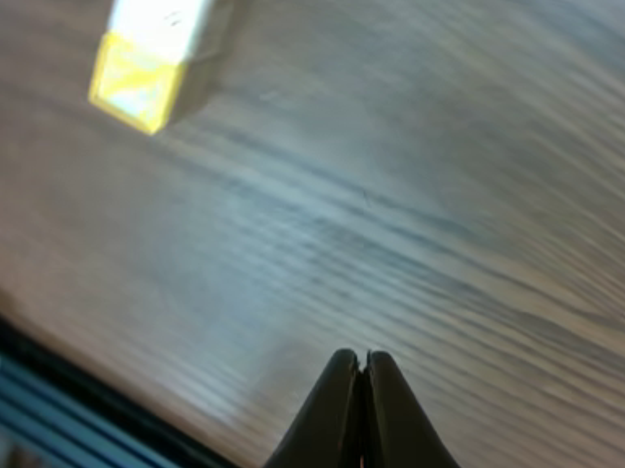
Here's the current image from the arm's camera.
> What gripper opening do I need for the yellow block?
Approximately 32 millimetres.
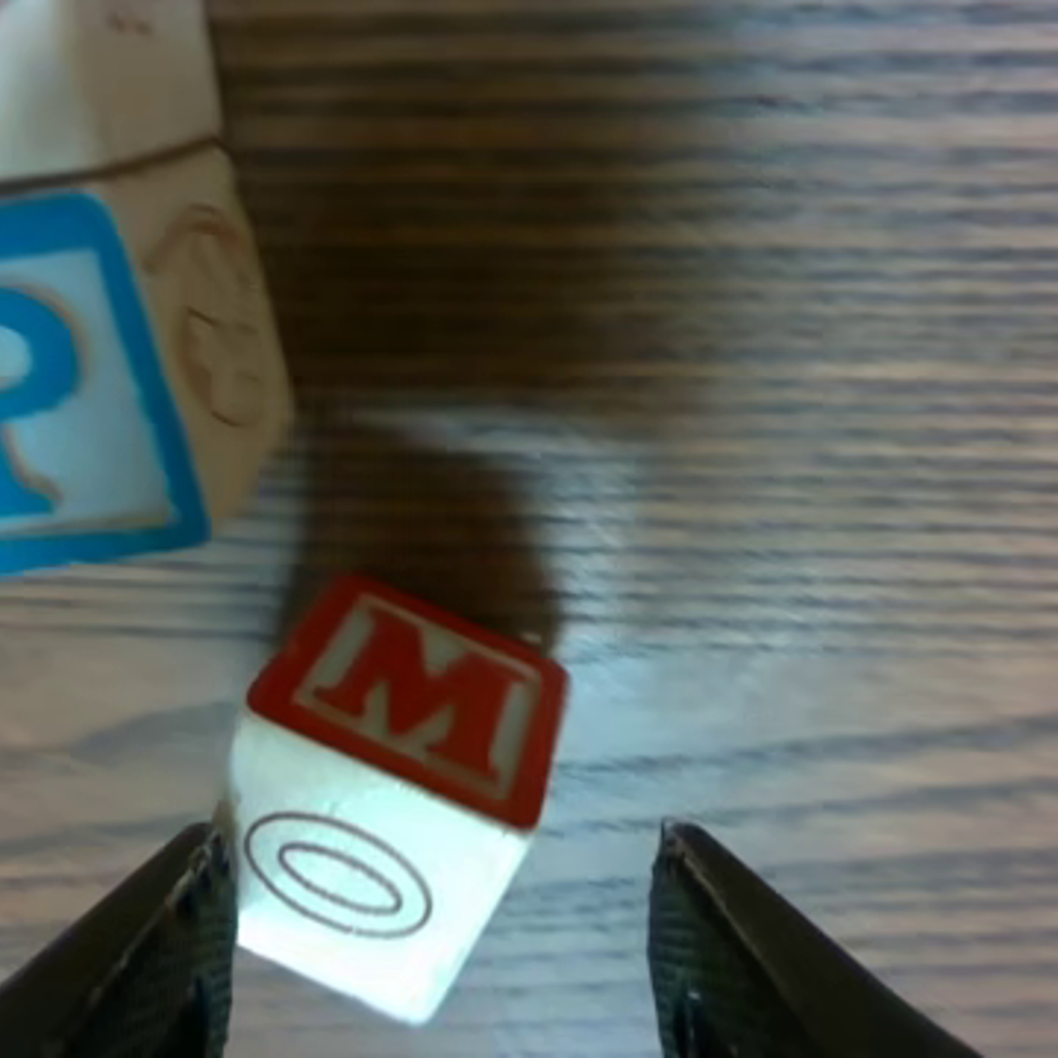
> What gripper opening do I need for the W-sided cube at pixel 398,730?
Approximately 29 millimetres.
